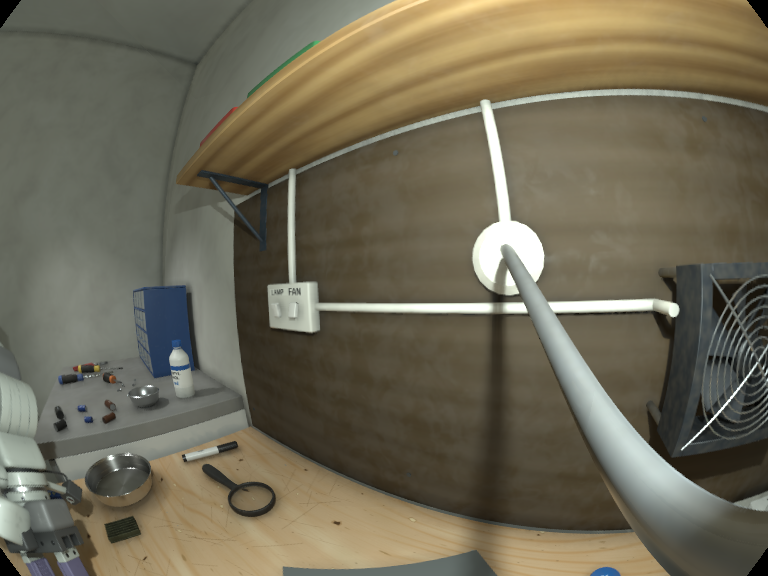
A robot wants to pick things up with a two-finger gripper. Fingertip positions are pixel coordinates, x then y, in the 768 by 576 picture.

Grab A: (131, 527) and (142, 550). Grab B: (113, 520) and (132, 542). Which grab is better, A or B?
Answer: B

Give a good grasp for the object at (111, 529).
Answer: [[118, 548], [128, 515]]

